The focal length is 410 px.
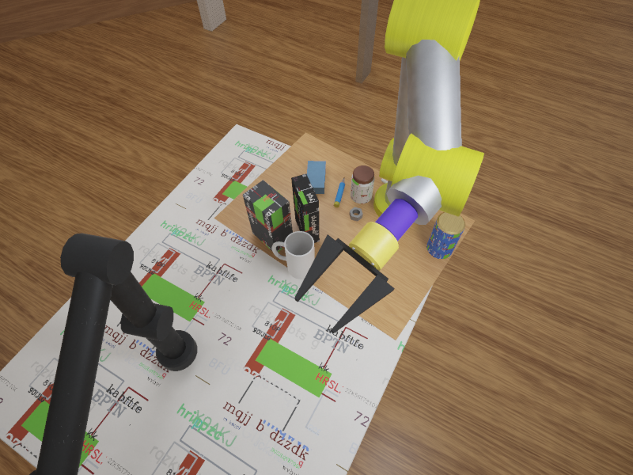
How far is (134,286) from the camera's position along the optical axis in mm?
655

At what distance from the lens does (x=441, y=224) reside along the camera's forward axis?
3.149 feet

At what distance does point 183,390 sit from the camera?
885mm

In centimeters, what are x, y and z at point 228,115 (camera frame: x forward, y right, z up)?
(227.7, -48.6, 67.3)

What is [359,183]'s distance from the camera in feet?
3.53

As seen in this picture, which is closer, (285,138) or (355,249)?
(355,249)

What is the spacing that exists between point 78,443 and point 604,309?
181.5cm

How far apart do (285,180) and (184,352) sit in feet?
1.81

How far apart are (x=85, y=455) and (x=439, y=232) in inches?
34.73

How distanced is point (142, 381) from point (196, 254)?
0.33 metres

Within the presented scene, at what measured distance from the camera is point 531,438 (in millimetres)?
1387

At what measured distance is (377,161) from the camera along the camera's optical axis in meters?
2.07

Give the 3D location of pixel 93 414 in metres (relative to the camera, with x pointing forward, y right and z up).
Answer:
(0.862, -0.464, -0.369)

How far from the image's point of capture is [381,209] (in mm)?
1094

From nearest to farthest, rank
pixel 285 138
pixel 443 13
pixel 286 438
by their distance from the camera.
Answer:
pixel 443 13 → pixel 286 438 → pixel 285 138

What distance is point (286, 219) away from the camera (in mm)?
992

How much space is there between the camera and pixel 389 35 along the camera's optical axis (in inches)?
23.53

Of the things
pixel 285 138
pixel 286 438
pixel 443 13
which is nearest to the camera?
pixel 443 13

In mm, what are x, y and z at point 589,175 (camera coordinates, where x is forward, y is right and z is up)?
(2007, 1327, 302)

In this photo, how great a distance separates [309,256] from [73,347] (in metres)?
0.52

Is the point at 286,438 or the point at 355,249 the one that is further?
the point at 286,438

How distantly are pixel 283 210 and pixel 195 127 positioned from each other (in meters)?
1.50

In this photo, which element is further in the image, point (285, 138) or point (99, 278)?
point (285, 138)
